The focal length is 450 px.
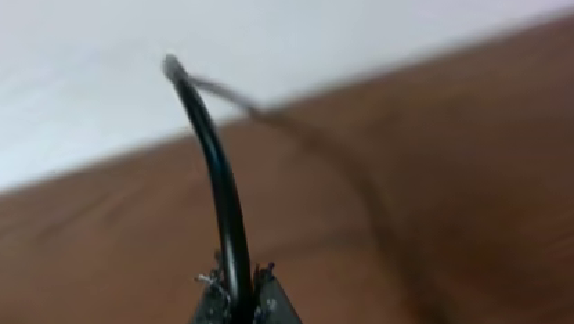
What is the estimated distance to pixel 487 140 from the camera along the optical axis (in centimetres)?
46.8

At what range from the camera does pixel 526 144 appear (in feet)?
1.500

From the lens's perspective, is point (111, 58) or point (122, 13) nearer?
point (122, 13)

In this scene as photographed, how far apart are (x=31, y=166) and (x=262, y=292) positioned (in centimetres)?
57.2

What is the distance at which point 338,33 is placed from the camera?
1.570 feet

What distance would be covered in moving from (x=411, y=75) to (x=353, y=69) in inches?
2.85

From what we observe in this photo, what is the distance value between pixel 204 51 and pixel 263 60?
0.065m

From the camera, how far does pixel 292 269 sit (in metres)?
0.428

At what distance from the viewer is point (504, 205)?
42.4 cm

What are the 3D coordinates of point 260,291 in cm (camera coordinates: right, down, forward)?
(-0.5, 2.4, 8.4)

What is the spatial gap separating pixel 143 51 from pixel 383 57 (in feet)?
0.864

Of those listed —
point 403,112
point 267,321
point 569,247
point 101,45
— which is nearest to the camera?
point 267,321

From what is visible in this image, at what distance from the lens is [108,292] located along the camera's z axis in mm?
455

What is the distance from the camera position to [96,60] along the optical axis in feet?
1.475

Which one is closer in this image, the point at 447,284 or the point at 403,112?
the point at 447,284

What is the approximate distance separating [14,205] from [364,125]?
470 mm

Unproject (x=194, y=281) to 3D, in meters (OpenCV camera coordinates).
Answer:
(-0.093, 0.119, 0.442)

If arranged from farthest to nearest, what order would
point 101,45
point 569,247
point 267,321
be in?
point 101,45, point 569,247, point 267,321

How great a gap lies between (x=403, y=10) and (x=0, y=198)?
1.872 feet

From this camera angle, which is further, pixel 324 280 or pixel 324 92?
pixel 324 92

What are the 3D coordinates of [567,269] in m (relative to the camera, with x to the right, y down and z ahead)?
(0.216, 0.083, 0.380)

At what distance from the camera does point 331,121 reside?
0.528m

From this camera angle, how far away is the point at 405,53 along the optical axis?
1.688 ft
